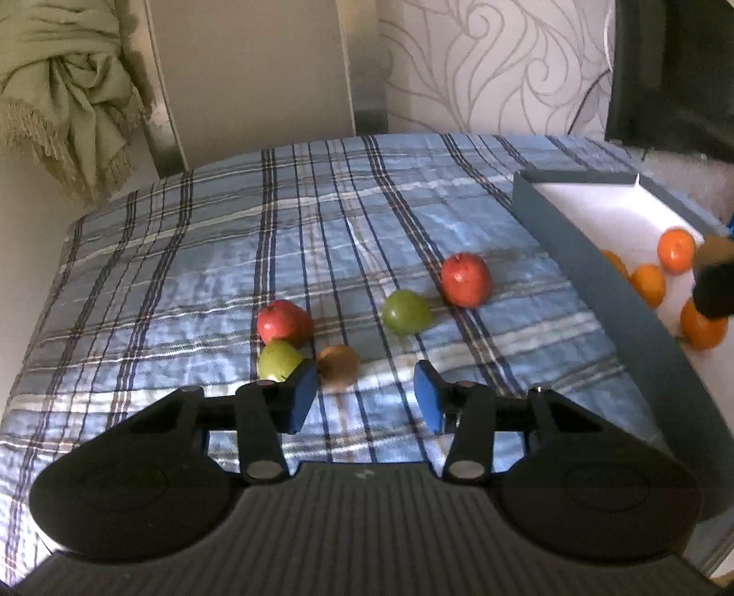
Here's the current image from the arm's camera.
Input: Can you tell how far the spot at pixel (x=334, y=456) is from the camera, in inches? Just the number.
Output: 5.7
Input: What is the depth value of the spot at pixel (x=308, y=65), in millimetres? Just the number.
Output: 423
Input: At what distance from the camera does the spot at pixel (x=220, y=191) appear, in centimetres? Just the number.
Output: 36.6
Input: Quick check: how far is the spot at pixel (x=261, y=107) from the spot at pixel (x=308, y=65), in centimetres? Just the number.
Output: 9.5
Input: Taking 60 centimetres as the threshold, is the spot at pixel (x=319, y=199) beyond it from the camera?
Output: No
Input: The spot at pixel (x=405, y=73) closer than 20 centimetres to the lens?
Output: No
